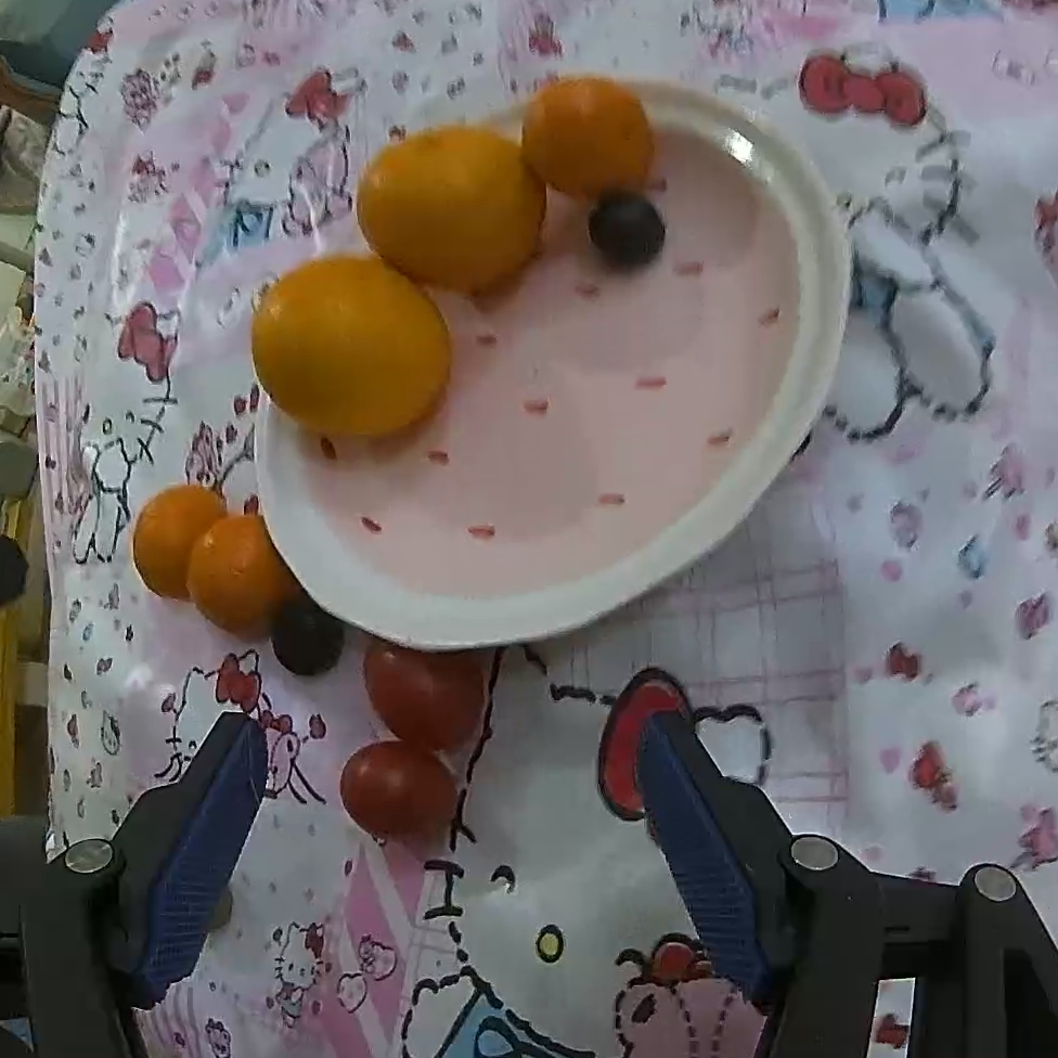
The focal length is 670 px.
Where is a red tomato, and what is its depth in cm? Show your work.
Location: (396, 790)
Opposite edges: (340, 789), (455, 789)
Apparent size = 455 - 340 = 115 px
True size ≈ 3.2 cm
Depth = focal length * true size / apparent size = 670 * 3.2 / 115 = 18.6 cm
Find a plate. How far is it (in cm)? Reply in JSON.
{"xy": [613, 424], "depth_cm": 18.1}
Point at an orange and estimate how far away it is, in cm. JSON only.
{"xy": [450, 204], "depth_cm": 18.1}
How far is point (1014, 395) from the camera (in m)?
0.112
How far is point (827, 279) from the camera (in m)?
0.129
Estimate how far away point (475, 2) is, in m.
0.235
